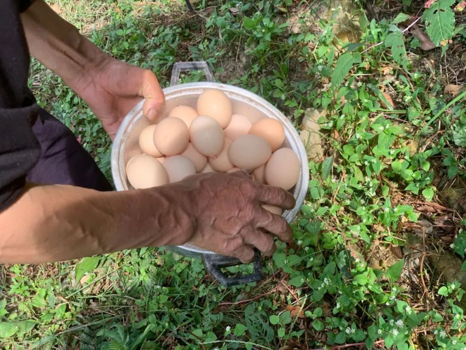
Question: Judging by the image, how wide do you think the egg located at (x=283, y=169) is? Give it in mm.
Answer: Probably around 44 millimeters.

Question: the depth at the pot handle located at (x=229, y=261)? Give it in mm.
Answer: Depth: 702 millimeters.

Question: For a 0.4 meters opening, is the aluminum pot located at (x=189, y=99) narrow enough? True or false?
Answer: True

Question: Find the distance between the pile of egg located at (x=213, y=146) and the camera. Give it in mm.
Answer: Somewhere near 729 millimeters.

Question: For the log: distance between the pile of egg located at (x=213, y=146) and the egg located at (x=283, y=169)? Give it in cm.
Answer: Close to 9.6 centimeters.

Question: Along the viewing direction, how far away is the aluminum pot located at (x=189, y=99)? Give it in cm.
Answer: 78.8 centimeters, roughly.

